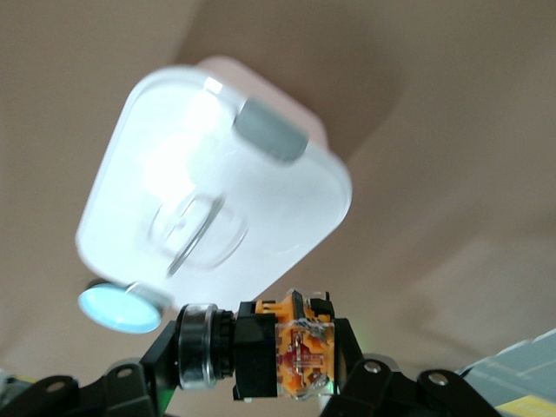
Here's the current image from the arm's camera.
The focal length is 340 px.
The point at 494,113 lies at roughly 42 cm from the camera.
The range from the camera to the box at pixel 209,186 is 34 cm.
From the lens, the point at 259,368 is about 14 cm away.
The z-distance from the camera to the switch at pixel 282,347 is 14 cm.
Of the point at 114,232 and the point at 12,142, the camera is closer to the point at 114,232.
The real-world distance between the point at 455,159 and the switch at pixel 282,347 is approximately 43 cm.
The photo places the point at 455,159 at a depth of 46 cm.
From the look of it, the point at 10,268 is 73 cm from the camera.
